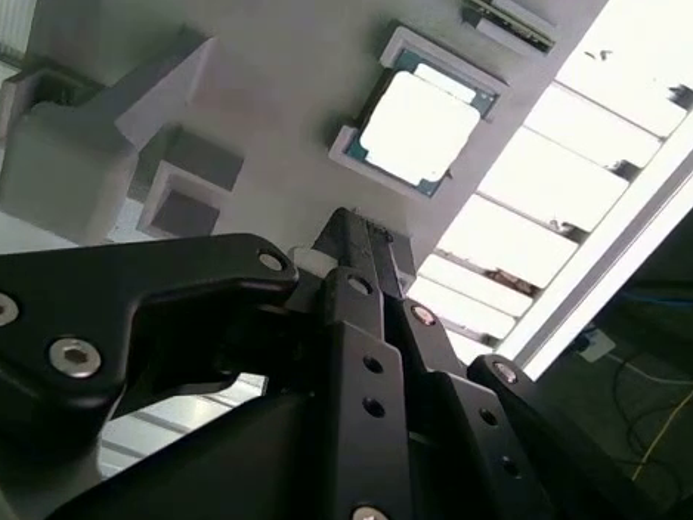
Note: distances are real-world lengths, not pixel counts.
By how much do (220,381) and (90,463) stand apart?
0.135ft

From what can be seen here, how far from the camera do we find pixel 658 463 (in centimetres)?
160.8

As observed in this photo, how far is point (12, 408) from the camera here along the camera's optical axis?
0.063m

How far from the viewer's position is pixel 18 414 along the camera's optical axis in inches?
2.50

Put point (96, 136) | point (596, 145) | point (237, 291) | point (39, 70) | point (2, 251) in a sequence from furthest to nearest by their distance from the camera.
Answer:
point (2, 251) → point (596, 145) → point (39, 70) → point (96, 136) → point (237, 291)

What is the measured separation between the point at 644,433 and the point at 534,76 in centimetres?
155.0

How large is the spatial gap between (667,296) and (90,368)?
135.1 centimetres

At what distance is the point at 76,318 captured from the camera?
74mm

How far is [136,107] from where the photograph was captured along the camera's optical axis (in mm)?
174

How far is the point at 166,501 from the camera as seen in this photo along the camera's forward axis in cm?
6.2

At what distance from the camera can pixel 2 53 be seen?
265mm

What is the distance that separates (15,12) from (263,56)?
11.4 centimetres

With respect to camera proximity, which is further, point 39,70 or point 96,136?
point 39,70

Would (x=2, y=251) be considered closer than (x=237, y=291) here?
No

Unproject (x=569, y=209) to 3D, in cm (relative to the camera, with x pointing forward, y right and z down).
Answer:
(30.8, 11.4, -2.6)

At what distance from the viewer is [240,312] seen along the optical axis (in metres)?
0.108

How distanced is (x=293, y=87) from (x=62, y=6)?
10.7cm

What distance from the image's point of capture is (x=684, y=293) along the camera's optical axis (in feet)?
4.004

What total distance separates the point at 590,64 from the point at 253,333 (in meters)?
0.230

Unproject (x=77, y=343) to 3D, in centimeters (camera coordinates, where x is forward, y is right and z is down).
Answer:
(7.1, -3.4, 1.0)

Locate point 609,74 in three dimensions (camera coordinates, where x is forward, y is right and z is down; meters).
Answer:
(0.274, 0.120, -0.084)

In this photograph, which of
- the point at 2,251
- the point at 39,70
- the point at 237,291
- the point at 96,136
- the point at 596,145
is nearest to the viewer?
the point at 237,291

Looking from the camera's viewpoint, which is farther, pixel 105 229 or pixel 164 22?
pixel 164 22
